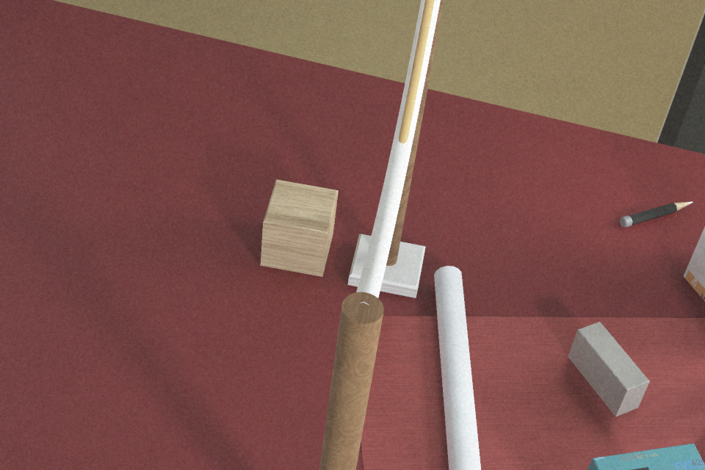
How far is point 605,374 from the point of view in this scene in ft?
3.153

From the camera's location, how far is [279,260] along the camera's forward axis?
103.8 centimetres

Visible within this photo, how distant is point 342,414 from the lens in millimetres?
688

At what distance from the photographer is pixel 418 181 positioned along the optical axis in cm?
115.0

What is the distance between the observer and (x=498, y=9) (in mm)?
3025

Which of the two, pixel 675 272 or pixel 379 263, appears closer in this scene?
pixel 379 263

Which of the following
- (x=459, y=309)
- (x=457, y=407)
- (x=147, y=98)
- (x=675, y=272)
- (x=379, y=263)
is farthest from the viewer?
(x=147, y=98)

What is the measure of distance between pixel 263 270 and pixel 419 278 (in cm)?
14.0

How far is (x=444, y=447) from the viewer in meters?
0.926

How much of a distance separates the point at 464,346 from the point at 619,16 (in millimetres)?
2272

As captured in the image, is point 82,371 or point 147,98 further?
point 147,98

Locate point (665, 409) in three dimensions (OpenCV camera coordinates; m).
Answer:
(0.261, 0.145, 0.976)

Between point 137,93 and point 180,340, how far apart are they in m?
0.334

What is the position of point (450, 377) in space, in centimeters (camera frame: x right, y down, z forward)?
(7.9, 11.5, 94.8)

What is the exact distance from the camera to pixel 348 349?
64.8 cm

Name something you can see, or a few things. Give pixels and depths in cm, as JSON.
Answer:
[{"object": "pencil", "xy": [652, 214], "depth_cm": 113.6}]

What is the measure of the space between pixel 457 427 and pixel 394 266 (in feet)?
0.606

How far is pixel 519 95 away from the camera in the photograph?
277.3 centimetres
